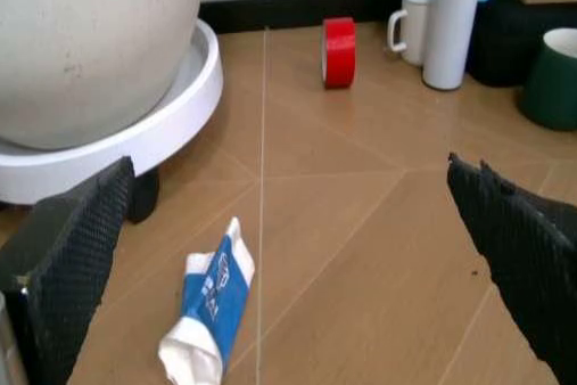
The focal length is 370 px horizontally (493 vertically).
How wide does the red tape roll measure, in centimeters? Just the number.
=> 5.3
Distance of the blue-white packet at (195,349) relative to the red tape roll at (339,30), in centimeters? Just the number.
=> 47.3
